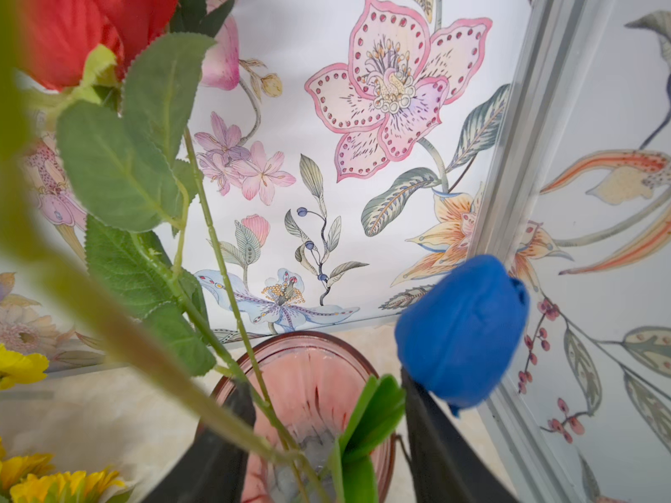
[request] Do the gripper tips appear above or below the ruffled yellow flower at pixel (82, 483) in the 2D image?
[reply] above
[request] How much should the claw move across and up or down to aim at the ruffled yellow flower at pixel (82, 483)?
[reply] left: 23.7cm, down: 22.6cm
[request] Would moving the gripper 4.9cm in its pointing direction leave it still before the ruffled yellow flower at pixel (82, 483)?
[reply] yep
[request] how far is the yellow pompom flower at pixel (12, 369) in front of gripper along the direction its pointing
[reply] 15.4cm
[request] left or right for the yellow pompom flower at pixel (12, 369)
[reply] left
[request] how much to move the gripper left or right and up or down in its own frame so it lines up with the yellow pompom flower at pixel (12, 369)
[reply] left: 35.3cm, down: 17.1cm
